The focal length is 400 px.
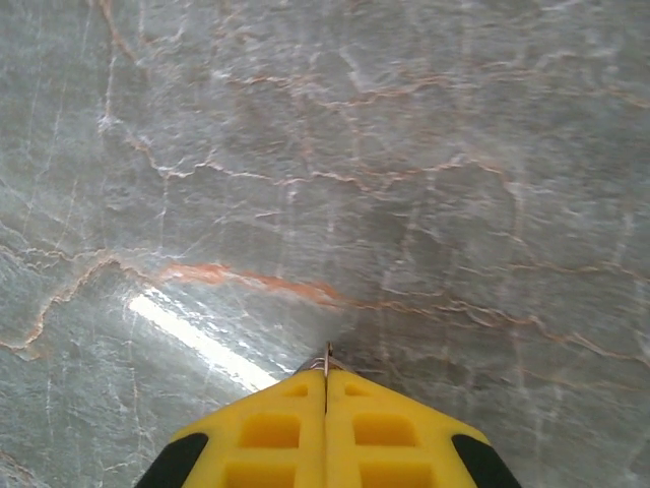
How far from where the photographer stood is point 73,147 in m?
0.122

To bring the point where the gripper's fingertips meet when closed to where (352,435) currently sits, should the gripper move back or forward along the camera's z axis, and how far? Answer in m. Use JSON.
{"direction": "back", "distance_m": 0.030}

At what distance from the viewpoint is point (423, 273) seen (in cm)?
10.2

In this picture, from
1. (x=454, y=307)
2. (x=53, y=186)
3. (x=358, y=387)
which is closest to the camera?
(x=358, y=387)

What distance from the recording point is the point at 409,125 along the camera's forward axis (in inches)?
4.01

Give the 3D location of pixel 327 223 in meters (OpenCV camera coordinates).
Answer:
(0.000, -0.005, 0.107)

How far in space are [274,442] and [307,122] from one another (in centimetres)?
7.7

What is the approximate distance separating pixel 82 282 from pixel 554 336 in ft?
0.442

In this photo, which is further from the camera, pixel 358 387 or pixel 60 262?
pixel 60 262

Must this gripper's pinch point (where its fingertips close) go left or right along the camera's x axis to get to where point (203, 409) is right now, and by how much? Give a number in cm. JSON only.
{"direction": "left", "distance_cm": 3.7}

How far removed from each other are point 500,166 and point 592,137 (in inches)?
0.86

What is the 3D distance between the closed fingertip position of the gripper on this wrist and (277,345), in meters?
0.023

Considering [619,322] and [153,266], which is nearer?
[619,322]

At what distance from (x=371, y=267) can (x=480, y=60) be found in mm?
59

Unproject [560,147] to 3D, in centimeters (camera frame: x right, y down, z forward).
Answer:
(5.6, -2.2, 9.5)

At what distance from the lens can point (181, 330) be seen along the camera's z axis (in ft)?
0.382

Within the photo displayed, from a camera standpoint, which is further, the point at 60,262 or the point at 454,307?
the point at 60,262

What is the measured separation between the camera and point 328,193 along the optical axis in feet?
0.350

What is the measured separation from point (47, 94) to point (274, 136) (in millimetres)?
77

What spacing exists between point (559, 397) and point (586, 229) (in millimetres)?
42

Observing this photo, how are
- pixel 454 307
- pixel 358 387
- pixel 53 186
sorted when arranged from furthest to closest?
pixel 53 186 → pixel 454 307 → pixel 358 387

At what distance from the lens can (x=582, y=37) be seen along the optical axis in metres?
0.094

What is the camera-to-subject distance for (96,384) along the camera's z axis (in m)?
0.122

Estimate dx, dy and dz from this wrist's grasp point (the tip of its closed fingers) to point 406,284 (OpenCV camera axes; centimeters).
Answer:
(2.0, -2.4, 1.0)

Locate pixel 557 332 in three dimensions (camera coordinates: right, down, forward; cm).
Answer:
(5.6, 2.3, 9.6)

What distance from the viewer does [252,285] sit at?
0.366 feet

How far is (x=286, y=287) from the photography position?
11.0cm
